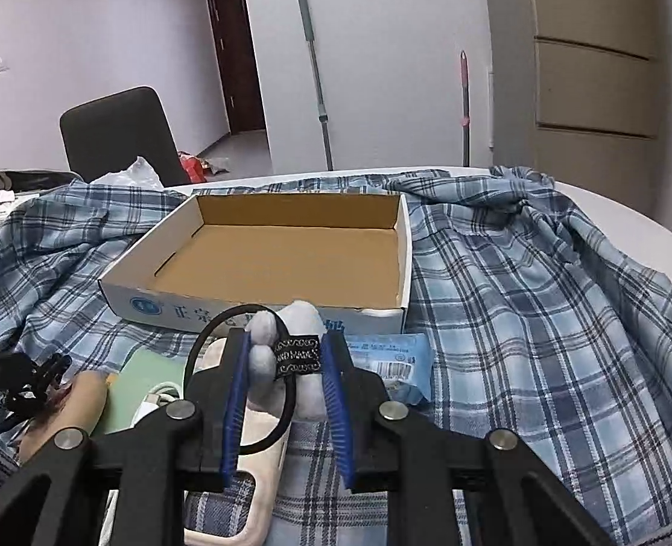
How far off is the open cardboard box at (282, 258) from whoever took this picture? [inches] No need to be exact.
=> Somewhere near 14 inches.
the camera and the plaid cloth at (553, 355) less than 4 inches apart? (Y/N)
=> N.
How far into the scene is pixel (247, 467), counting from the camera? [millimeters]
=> Pixel (247, 467) sits about 160 millimeters away.
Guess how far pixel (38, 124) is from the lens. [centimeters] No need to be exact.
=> Depth: 138 centimeters.
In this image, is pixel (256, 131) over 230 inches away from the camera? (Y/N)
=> N.
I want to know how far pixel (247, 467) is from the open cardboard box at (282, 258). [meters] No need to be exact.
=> roughly 0.22 meters
